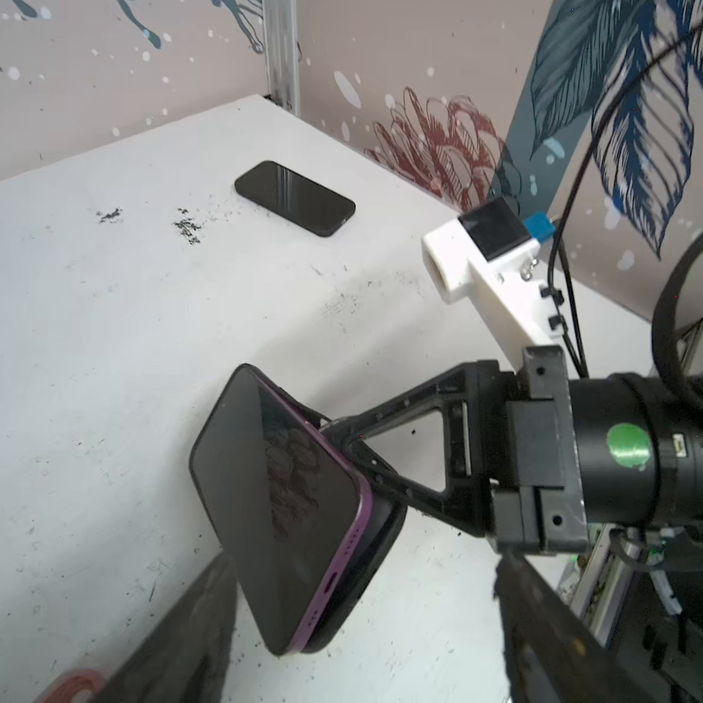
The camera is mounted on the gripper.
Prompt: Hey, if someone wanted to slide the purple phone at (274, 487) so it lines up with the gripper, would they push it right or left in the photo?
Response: Right.

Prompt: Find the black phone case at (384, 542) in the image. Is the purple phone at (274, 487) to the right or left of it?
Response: Left.

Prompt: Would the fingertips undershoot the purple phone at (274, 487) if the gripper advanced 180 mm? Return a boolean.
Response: False

